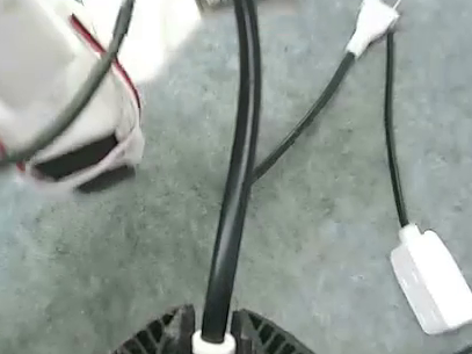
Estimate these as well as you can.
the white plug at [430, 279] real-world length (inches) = 2.3
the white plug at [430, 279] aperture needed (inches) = 1.2
